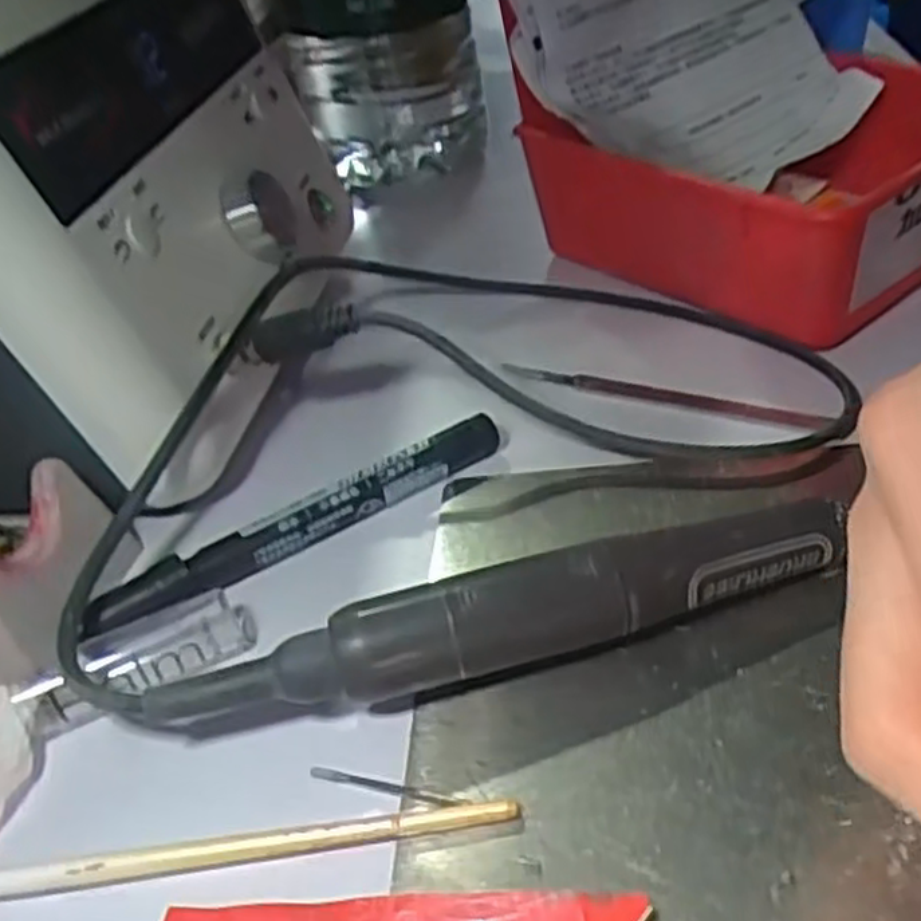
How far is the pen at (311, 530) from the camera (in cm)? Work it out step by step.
Edge pixels: (83, 624), (499, 434)
Physical span across the view ≈ 14.8 cm
Span in the image = √((499 - 83)² + (624 - 434)²) = 457 px
Focal length ≈ 960 px
Distance = focal length × physical span / span in the image = 960 × 14.8 / 457 = 31.1 cm
